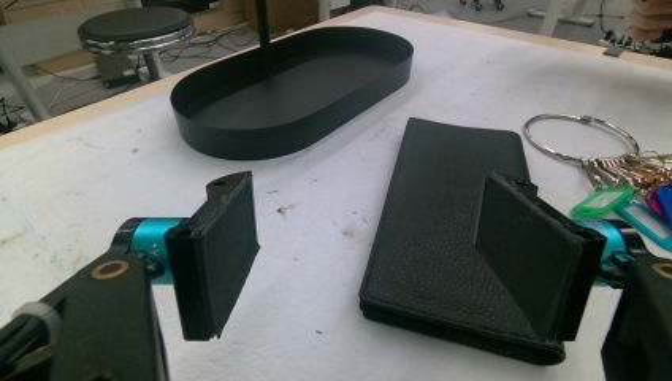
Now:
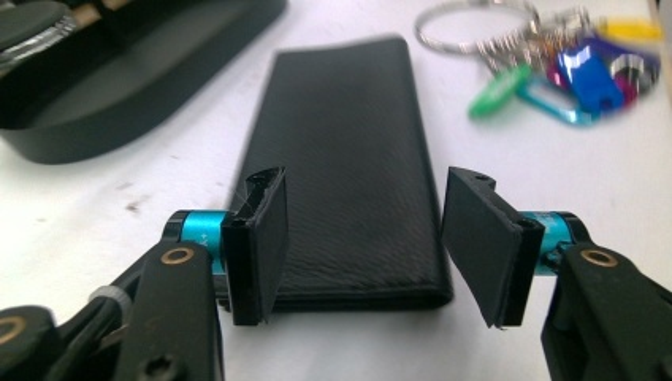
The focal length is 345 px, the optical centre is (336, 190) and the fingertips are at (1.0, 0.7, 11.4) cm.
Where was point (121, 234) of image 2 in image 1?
[272, 230]
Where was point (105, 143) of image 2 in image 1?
[253, 153]
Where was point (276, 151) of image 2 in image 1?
[411, 202]
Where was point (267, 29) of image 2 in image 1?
[392, 94]
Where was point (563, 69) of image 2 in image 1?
[662, 199]
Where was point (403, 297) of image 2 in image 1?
[523, 346]
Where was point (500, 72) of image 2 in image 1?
[601, 186]
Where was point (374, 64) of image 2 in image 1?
[496, 152]
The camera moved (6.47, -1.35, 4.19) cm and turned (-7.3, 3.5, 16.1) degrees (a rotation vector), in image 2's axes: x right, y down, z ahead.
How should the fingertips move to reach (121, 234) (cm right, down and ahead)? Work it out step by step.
Match in image 1: (272, 230)
Lens distortion: small
With the camera's turn undone = (272, 230) rotated by (7.3, -3.5, -16.1) degrees = (258, 206)
Disparity in x = 258 - 121 = 137 px
Pixels from centre = 258 - 336 = -78 px
Depth = (focal length * move right - pixels from centre * move ahead) / disparity = (345 * 6.47 - (-78) * 4.19) / 137 = (2232.15 - (-326.82)) / 137 = 2558.97 / 137 = 18.7 cm
Right of the camera = (x - centre x) * depth / focal length = (121 - 336) * 18.7 / 345 = -11.7 cm
Down from the camera = (y - centre y) * depth / focal length = (234 - 190) * 18.7 / 345 = 2.4 cm
From the fingertips = (right, down, depth) - fingertips = (-11.7, 2.4, 18.7) - (1.0, 0.7, 11.4) = (-12.7, 1.7, 7.3) cm
Between the fingers? no
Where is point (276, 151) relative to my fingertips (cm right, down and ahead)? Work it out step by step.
Match in image 1: (411, 202)
Lens distortion: small
With the camera's turn undone = (411, 202) rotated by (7.3, -3.5, -16.1) degrees = (384, 140)
Disparity in x = 384 - 276 = 108 px
Pixels from centre = 384 - 336 = 48 px
Depth = (focal length * move right - pixels from centre * move ahead) / disparity = (345 * 6.47 - 48 * 4.19) / 108 = (2232.15 - 201.12) / 108 = 2031.03 / 108 = 18.8 cm
Right of the camera = (x - centre x) * depth / focal length = (276 - 336) * 18.8 / 345 = -3.3 cm
Down from the camera = (y - centre y) * depth / focal length = (151 - 190) * 18.8 / 345 = -2.1 cm
From the fingertips = (right, down, depth) - fingertips = (-3.3, -2.1, 18.8) - (1.0, 0.7, 11.4) = (-4.3, -2.8, 7.4) cm
Between the fingers? no
